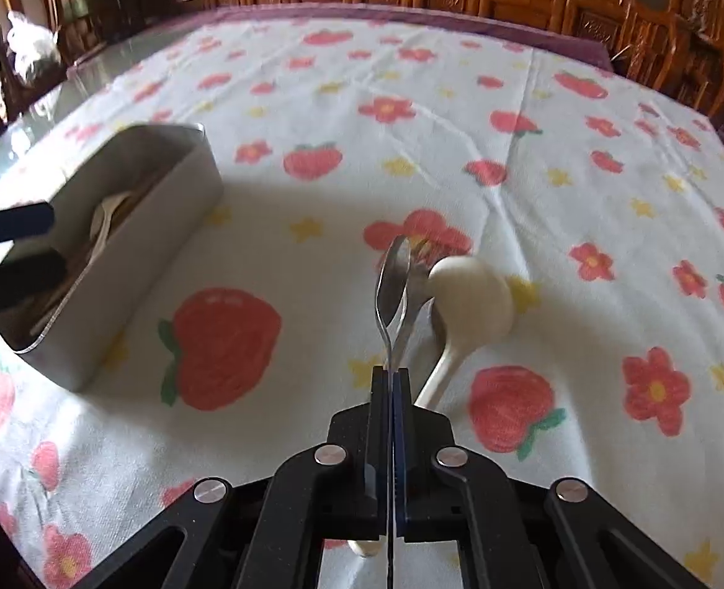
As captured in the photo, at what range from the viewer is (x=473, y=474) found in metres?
0.074

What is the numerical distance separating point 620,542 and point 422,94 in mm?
415

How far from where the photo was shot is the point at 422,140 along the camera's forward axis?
31.4 cm

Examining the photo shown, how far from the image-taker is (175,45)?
0.595 m

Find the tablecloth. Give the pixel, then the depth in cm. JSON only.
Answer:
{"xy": [454, 128], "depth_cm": 32.5}

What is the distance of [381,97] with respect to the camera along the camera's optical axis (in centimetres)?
36.4

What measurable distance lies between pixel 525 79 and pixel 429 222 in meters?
0.305

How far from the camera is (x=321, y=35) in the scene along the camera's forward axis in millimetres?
514

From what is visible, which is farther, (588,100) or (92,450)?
(588,100)

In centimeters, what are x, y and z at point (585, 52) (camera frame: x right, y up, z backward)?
(59.1, 65.3, -74.5)

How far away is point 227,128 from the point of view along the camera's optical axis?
35.0cm

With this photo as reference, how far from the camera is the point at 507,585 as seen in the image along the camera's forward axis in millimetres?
45

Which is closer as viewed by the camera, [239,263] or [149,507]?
[149,507]

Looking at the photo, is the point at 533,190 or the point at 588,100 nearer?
the point at 533,190

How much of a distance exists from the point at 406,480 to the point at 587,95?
0.503 m

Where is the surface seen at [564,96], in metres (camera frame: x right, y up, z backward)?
(0.243, 0.241, -0.372)

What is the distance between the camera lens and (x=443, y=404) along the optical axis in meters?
0.186

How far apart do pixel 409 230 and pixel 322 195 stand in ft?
0.241
